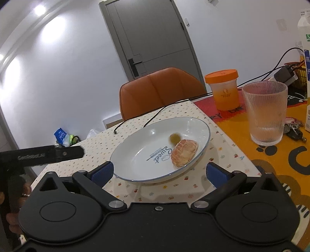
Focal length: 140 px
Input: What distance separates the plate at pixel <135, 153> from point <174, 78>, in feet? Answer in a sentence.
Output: Measured in 3D, the distance from the plate at pixel <135, 153> to point <174, 78> is 1.9 ft.
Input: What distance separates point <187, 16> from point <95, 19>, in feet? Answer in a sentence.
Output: Measured in 3D, the distance from point <187, 16> to point <95, 19> is 3.8 ft.
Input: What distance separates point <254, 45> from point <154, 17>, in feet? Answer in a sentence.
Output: Measured in 3D, the distance from point <254, 45> to point <154, 17> is 4.3 ft.
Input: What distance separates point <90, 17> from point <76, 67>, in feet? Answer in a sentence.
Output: Measured in 3D, the distance from point <90, 17> to point <76, 67> is 2.3 ft.
